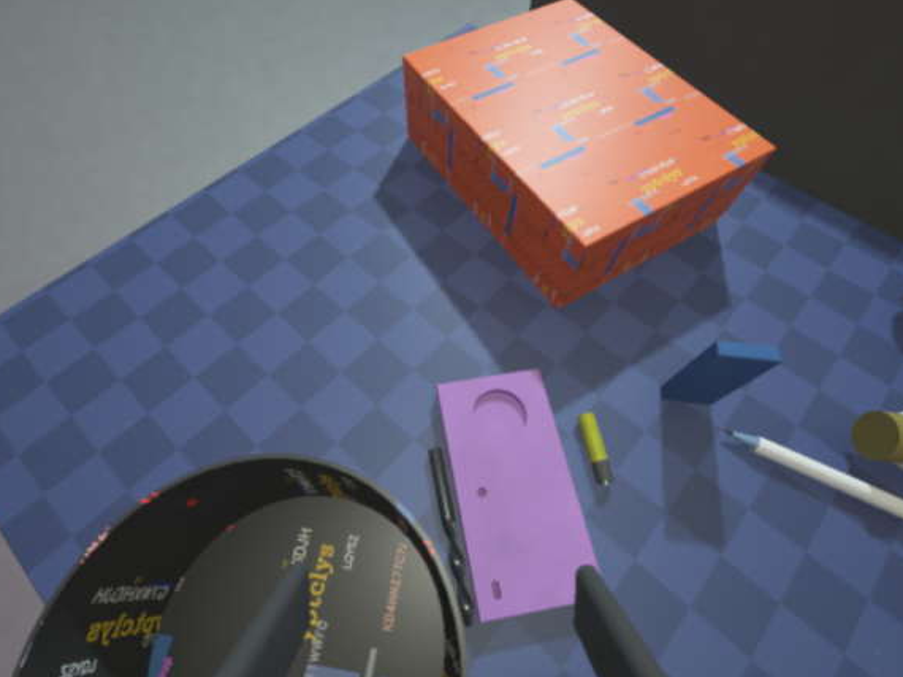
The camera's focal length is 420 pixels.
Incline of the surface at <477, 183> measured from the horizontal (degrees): 90
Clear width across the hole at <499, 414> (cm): 3
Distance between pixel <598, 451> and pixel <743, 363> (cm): 9
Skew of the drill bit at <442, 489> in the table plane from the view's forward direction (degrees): 15
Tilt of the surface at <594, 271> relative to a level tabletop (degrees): 90
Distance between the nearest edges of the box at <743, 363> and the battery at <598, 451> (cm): 5
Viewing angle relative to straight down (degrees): 30
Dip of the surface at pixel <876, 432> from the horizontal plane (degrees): 90
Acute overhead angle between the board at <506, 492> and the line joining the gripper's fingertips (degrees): 80
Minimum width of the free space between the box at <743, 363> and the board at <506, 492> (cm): 8
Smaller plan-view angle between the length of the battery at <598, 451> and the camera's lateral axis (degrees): 81
